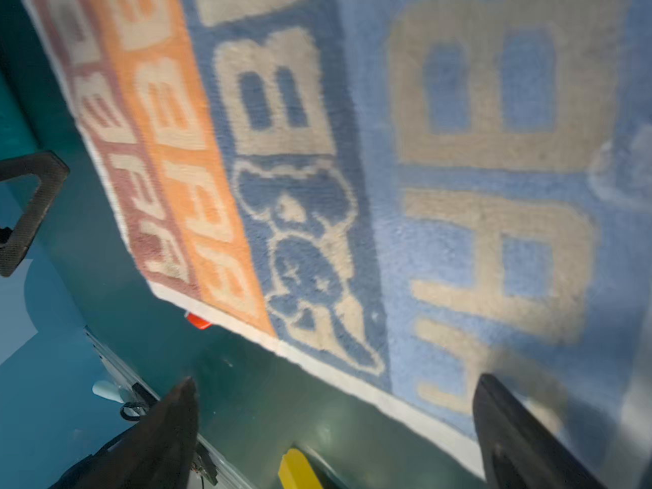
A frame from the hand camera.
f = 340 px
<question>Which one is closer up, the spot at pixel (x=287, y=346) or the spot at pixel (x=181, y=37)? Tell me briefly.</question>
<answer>It looks like the spot at pixel (x=181, y=37) is nearer.</answer>
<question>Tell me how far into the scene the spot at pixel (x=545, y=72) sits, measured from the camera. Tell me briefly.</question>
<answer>The camera is 6.0 centimetres from the spot at pixel (x=545, y=72).</answer>
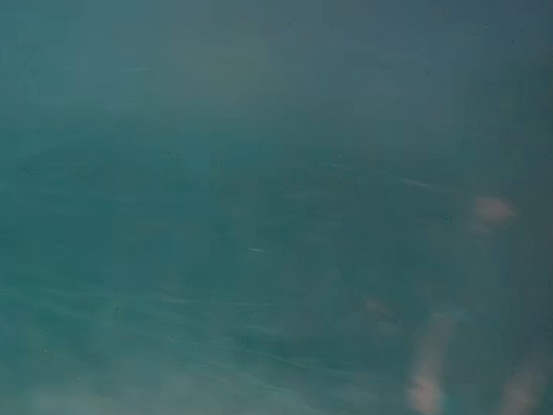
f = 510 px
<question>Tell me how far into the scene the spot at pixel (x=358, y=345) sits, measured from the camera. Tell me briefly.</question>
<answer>The camera is 30.6 centimetres from the spot at pixel (x=358, y=345).</answer>
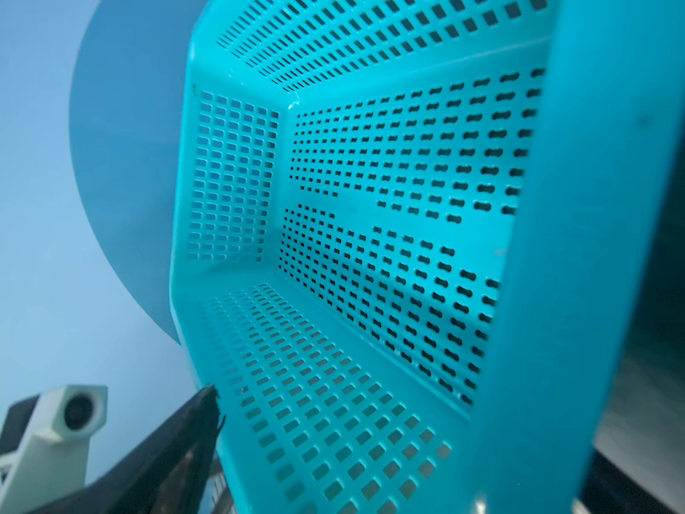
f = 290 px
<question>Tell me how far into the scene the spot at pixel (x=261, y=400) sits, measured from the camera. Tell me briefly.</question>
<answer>The camera is 17.5 centimetres from the spot at pixel (x=261, y=400).</answer>
